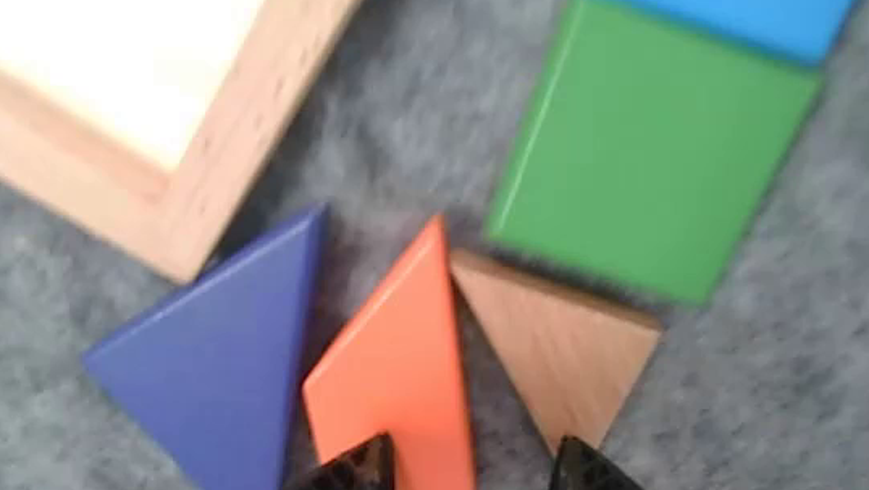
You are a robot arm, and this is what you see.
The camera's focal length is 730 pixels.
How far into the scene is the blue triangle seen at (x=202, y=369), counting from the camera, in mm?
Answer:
117 millimetres
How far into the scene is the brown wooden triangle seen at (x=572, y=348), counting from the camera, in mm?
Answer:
119 millimetres
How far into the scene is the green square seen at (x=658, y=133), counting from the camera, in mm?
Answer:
102 millimetres
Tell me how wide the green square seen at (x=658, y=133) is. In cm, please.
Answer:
3.6 centimetres
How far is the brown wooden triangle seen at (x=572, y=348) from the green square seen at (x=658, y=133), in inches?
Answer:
1.4 inches
